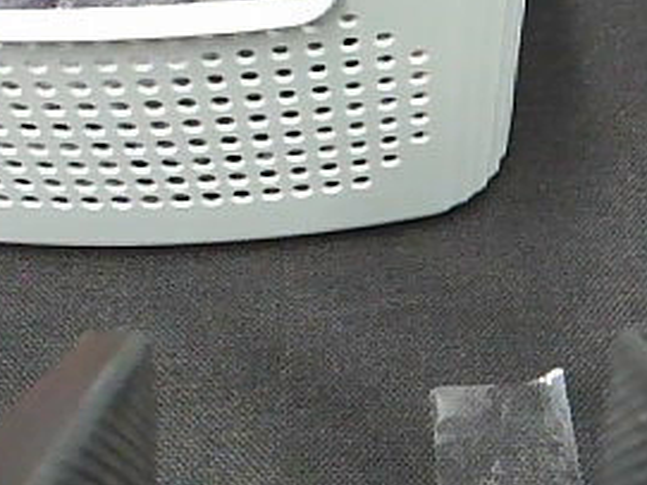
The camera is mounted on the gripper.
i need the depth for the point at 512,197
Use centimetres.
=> 43.3
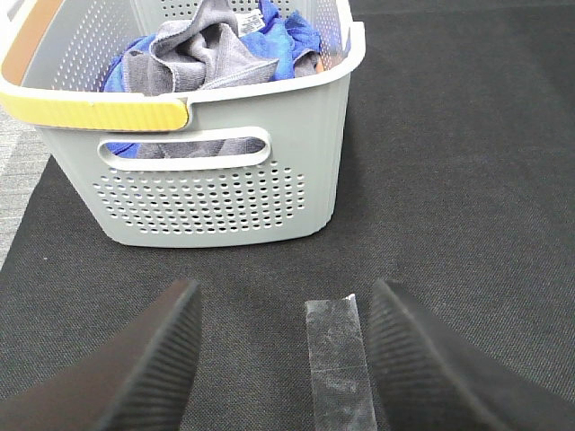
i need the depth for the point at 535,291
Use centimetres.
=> 38.6
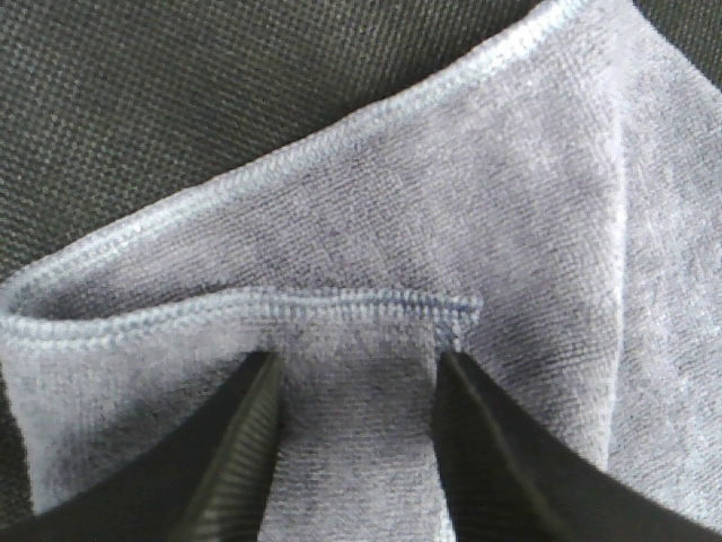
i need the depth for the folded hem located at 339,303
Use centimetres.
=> 12.4
